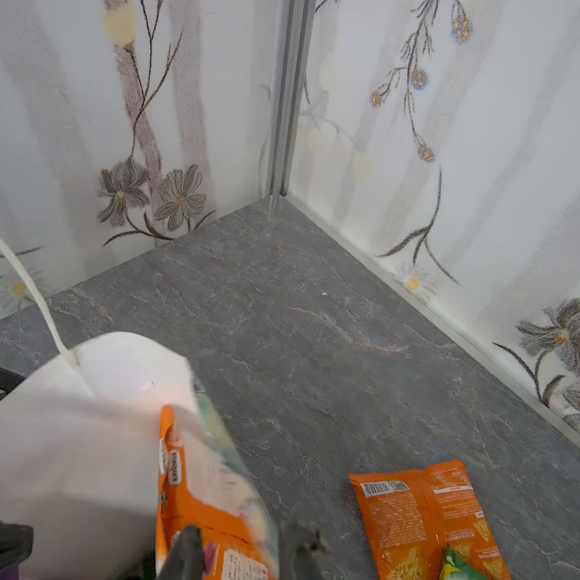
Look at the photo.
Suppose the orange-yellow pack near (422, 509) were carried across to the other side of the gripper. Would the gripper then be to the left of it, as the camera sees it?
[a] no
[b] yes
[a] no
Measured horizontally, which side edge of the photo is a shorter distance from the orange-yellow pack: right or left?
[a] left
[b] right
[b] right
